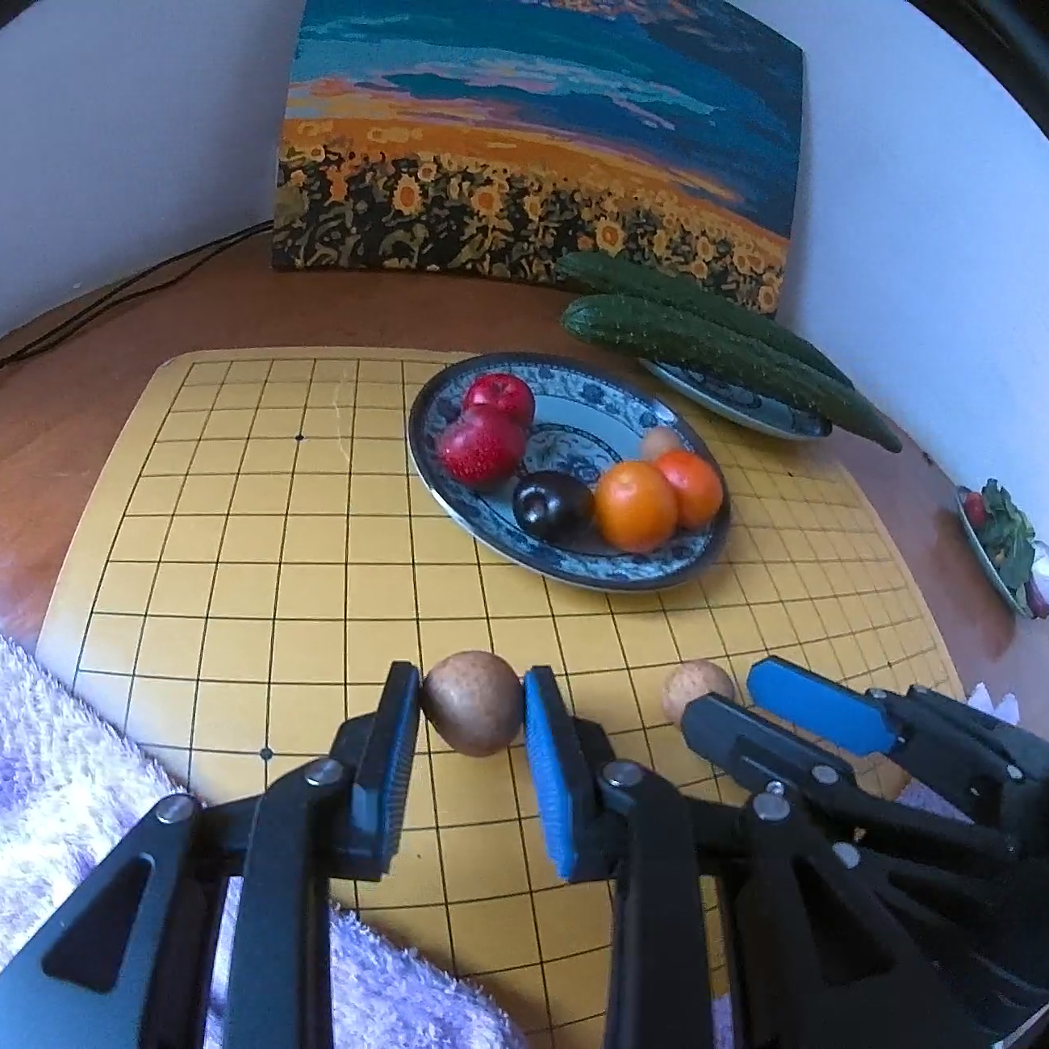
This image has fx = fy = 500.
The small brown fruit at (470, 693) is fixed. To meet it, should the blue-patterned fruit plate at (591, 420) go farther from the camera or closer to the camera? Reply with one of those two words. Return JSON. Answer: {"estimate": "closer"}
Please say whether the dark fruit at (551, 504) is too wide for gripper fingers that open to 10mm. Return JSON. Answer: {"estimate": true}
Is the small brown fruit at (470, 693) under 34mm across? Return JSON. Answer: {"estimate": true}
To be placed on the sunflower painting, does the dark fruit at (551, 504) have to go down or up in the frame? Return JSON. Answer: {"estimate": "up"}
